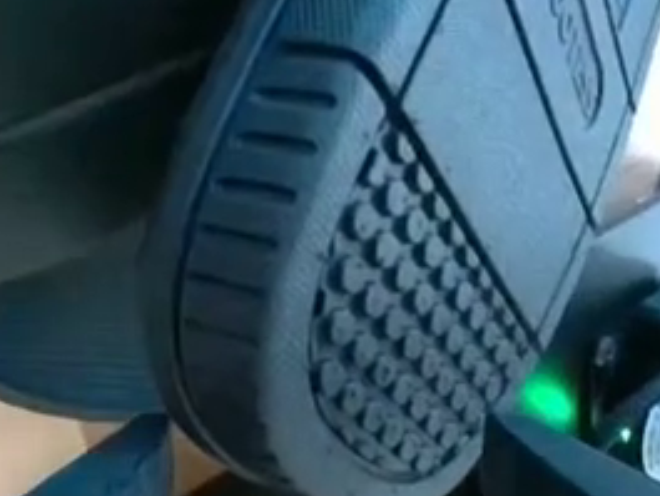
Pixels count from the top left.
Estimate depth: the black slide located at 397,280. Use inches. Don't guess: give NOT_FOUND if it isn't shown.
3.9 inches
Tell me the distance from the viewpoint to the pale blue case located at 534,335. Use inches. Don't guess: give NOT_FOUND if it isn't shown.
NOT_FOUND
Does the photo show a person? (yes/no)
No
